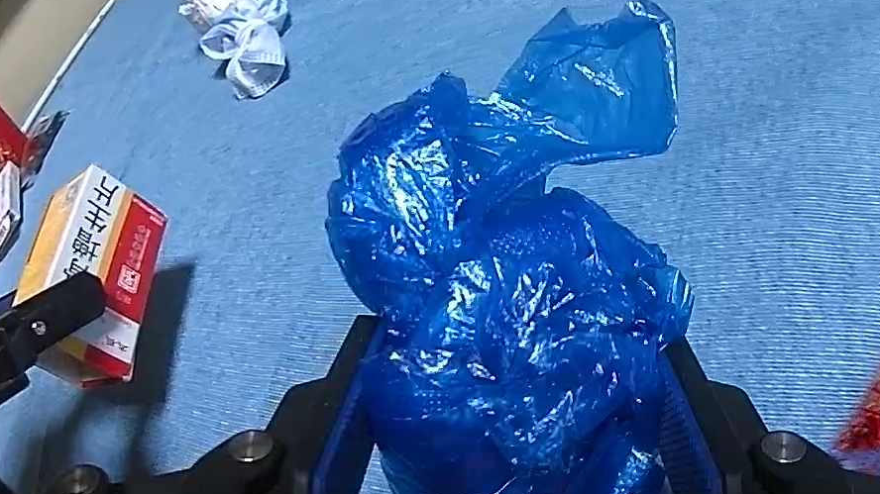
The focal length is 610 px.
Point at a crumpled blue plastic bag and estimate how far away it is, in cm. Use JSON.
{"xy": [509, 323], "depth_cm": 10.0}
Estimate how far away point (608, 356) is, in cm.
9.6
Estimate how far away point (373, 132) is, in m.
0.124
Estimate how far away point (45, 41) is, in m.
0.625
